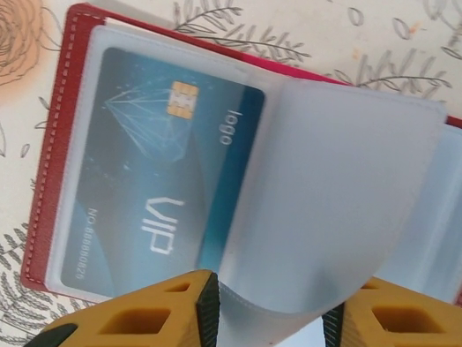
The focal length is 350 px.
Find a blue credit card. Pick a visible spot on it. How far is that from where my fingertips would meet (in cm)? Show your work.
Where the fingertips would meet: pixel (271, 286), depth ≈ 9.4 cm
Blue credit card: pixel (173, 129), depth ≈ 11.5 cm
Ahead = object depth − fingertip depth = 11.5 − 9.4 = 2.1 cm
Right of the fingertips ≈ -3.2 cm
Down from the fingertips ≈ -4.4 cm
Total distance = √(ahead² + right² + down²) = √(2.1² + (-3.2)² + (-4.4)²) = 5.8 cm
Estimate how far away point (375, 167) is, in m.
0.074
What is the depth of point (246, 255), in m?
0.118
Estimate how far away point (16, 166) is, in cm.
12.9
